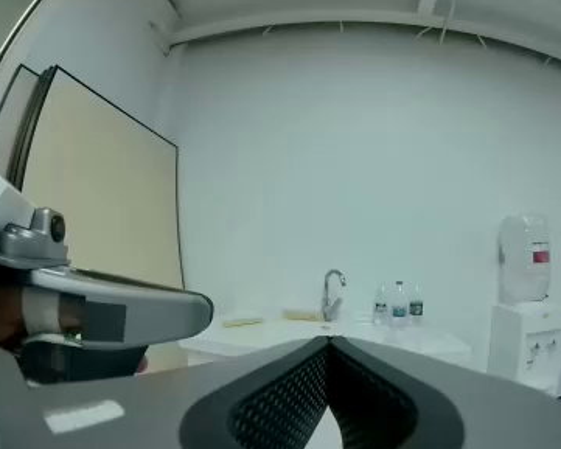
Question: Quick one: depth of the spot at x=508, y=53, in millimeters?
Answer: about 1052mm

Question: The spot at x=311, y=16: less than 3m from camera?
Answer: yes

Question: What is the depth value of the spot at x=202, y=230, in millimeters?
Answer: about 1437mm

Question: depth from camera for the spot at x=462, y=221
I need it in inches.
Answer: about 40.6in

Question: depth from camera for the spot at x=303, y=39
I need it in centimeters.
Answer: about 150.2cm

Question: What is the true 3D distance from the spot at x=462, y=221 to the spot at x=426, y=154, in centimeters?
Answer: about 44.0cm

